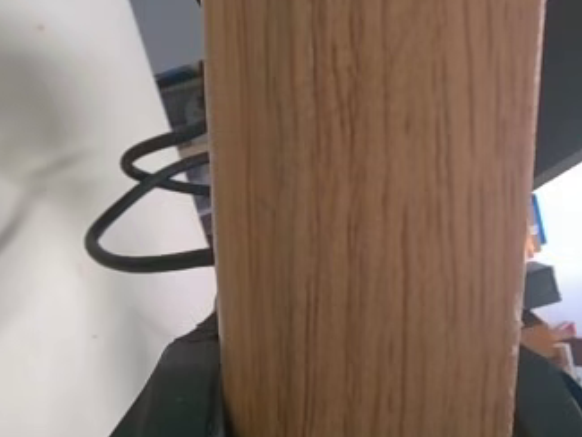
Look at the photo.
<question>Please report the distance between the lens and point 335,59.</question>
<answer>0.06m</answer>
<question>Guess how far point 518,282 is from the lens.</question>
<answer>0.07m</answer>
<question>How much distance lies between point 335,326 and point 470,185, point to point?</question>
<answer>0.02m</answer>
